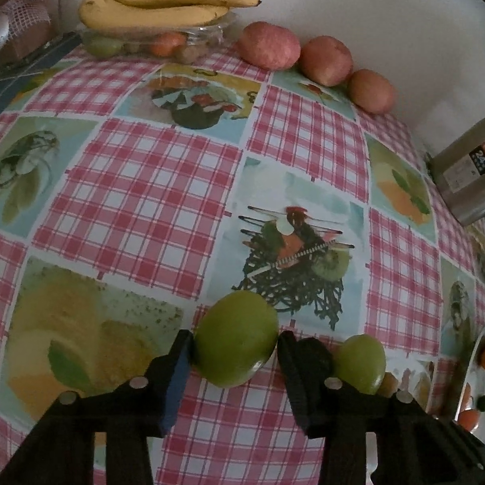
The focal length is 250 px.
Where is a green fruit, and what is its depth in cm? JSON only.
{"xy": [236, 335], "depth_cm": 11.0}
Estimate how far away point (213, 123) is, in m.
0.183
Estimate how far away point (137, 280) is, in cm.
14.0
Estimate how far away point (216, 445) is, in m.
0.123
